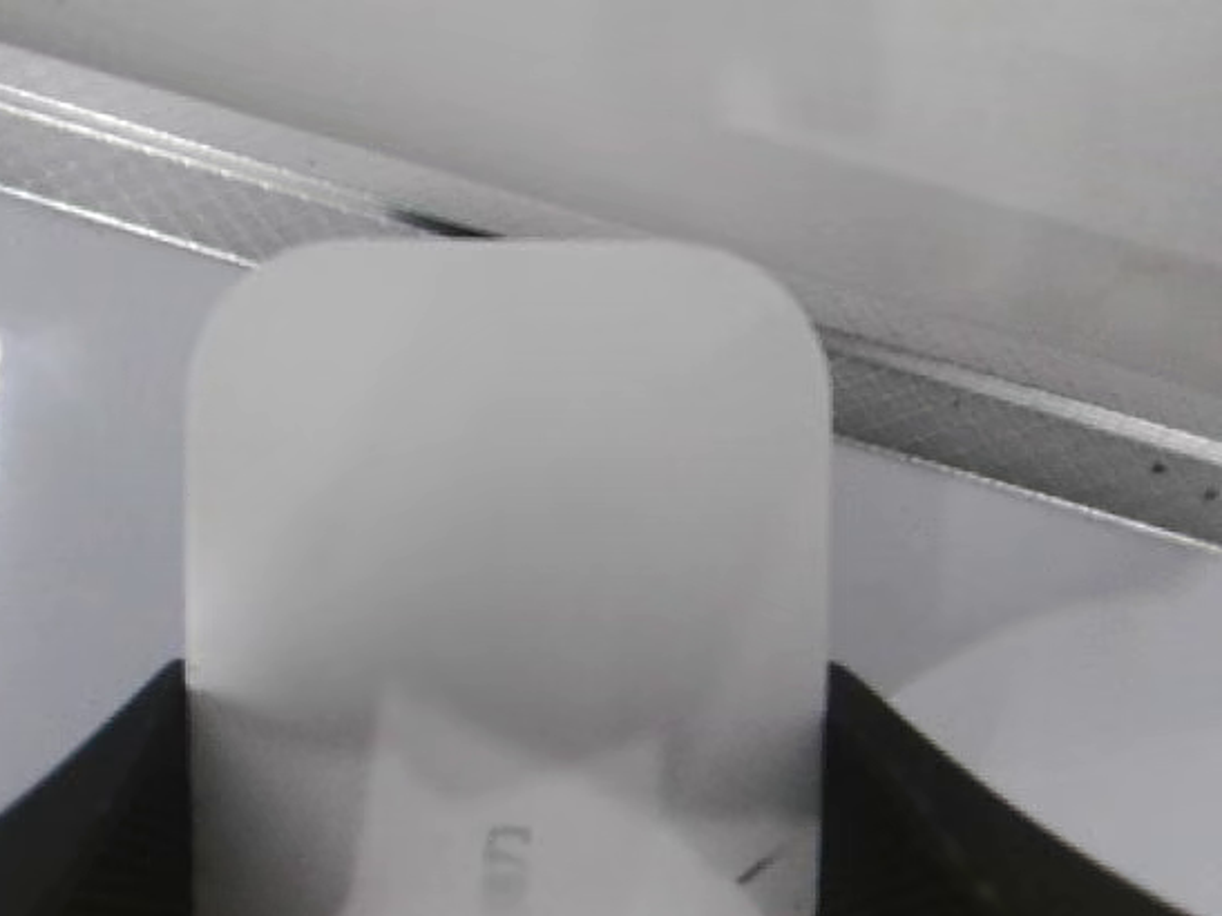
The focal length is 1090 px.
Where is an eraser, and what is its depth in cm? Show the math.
Location: (508, 561)
Opposite edges: (187, 654), (826, 660)
Span in the image = √((826 − 187)² + (660 − 654)²) = 639 px
True span ≈ 6.0 cm
Distance from the camera = focal length × true span / span in the image = 1090 × 6.0 / 639 = 10.2 cm
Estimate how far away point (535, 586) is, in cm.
10.2
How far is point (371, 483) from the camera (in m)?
0.101
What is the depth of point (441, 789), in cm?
10.3
